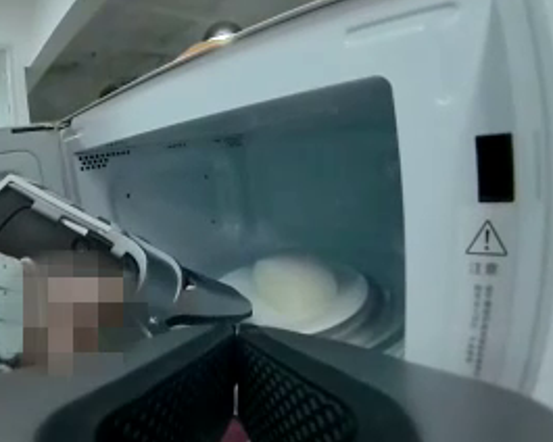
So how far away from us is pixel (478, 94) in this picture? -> 0.088 m.
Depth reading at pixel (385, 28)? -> 0.096 m.
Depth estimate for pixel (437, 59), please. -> 0.091 m.
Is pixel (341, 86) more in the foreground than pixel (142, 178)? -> Yep.
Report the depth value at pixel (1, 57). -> 2.198 m.
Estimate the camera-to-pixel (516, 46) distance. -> 0.072 m.
